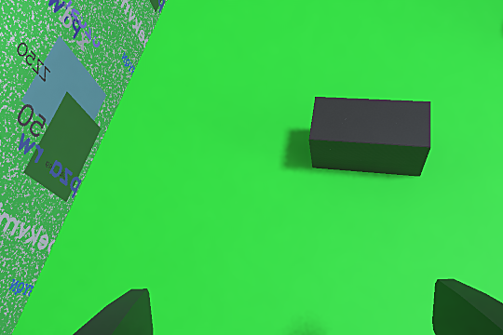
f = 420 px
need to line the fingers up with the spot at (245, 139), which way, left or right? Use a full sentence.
Horizontally, the spot at (245, 139) is offset from the gripper to the left.
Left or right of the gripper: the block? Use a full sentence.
From the hand's current position, the block is to the right.
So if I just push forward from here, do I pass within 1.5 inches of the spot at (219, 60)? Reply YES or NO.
NO
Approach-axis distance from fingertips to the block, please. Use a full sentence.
Along the gripper's pointing direction, the block lies ahead of the fingertips by 3.8 inches.
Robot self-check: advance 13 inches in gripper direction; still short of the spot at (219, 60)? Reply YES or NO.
NO
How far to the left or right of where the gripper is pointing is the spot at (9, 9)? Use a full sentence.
The TCP must translate sideways to align with the spot at (9, 9), by 9.6 inches to the left.
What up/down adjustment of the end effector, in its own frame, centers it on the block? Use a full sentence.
In the gripper frame, the vertical correction needed to align with the block is 1.5 inches up.
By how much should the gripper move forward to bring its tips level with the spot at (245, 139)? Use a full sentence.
The fingertips would draw even with the spot at (245, 139) after a forward move of 5.9 inches.
